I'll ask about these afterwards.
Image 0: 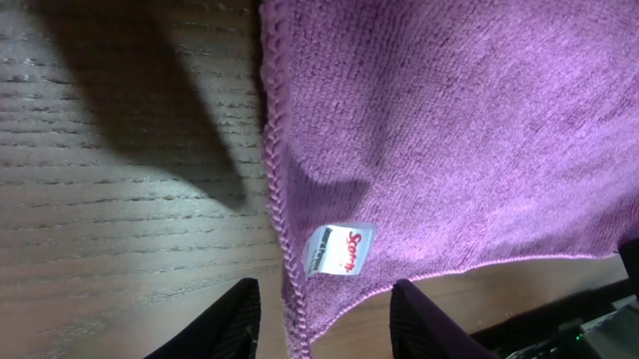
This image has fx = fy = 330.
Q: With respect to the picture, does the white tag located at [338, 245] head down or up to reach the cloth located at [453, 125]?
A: Up
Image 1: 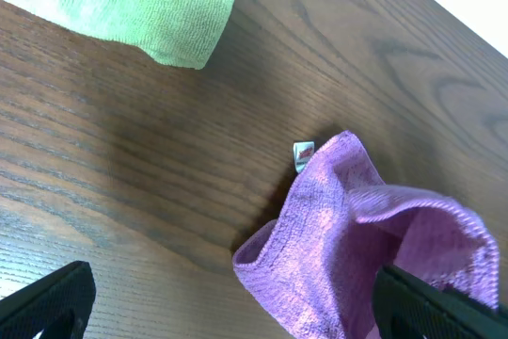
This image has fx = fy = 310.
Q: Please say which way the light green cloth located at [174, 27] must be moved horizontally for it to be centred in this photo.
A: Right
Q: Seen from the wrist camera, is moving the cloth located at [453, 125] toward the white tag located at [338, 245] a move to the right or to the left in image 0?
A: Left
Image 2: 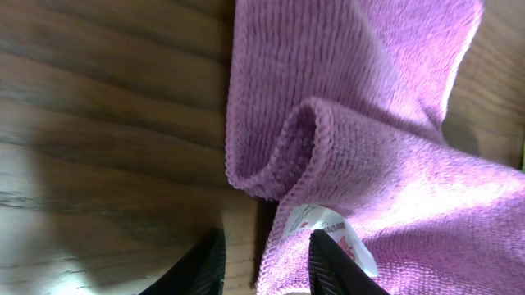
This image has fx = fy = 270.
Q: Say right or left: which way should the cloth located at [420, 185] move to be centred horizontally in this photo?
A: Left
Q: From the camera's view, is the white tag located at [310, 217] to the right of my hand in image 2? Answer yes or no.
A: Yes
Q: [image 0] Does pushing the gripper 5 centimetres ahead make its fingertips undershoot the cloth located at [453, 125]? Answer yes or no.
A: No
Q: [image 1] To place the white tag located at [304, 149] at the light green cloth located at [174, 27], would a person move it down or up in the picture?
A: Up
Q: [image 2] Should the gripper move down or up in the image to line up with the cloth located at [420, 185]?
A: Up
